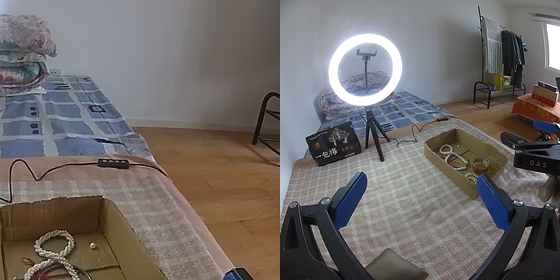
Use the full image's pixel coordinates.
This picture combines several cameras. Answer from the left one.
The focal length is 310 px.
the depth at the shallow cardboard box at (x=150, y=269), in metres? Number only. 0.34
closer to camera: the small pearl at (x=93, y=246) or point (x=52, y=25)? small pearl at (x=93, y=246)
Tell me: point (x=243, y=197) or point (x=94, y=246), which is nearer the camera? point (x=94, y=246)
